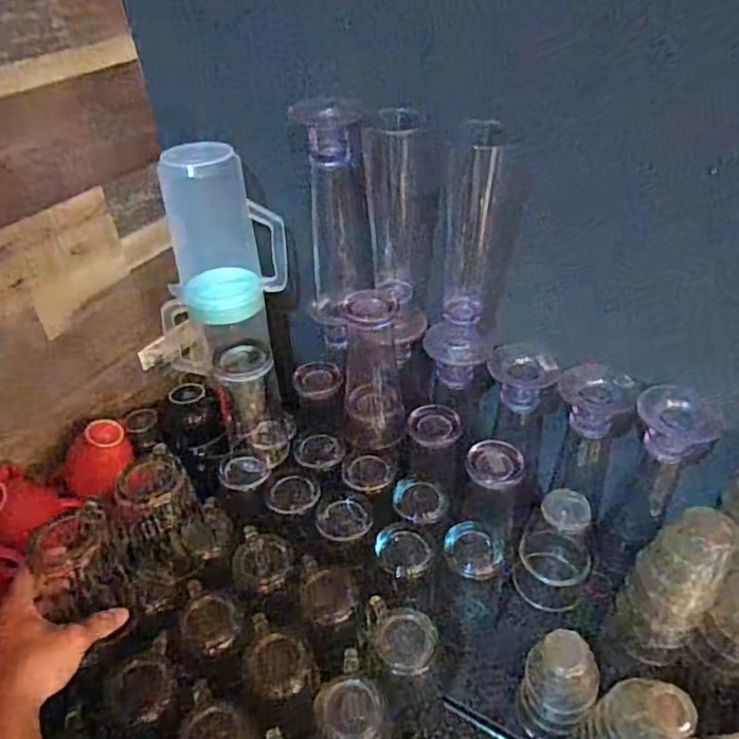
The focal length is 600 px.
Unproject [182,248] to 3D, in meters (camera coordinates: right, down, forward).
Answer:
(-0.234, -0.152, 0.756)

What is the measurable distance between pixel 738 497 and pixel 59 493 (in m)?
0.777

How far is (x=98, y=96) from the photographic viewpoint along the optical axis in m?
0.716

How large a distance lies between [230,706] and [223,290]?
1.599 feet

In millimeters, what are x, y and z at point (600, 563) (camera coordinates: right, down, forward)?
(267, 224, 696)

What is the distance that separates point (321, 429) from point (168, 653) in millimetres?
293

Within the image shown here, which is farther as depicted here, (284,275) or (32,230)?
(284,275)

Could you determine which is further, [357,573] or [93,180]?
[93,180]

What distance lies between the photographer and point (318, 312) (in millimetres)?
762

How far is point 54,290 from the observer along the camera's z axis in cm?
75.7

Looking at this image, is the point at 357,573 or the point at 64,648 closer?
the point at 64,648

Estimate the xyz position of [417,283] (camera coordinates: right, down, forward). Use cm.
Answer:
(5.5, -9.8, 68.6)

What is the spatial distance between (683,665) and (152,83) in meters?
0.899

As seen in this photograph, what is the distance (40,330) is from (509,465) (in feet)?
1.939

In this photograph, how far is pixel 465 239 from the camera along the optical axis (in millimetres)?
634

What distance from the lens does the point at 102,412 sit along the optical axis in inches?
34.30

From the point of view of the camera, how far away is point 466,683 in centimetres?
62.7

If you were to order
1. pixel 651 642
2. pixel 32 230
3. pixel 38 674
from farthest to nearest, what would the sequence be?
pixel 32 230 → pixel 651 642 → pixel 38 674

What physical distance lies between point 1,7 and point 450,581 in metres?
0.758

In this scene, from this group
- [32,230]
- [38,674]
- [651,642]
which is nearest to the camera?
[38,674]

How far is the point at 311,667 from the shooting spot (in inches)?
21.47

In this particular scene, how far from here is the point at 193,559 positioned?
0.616 m

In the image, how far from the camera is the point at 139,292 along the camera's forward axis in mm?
875
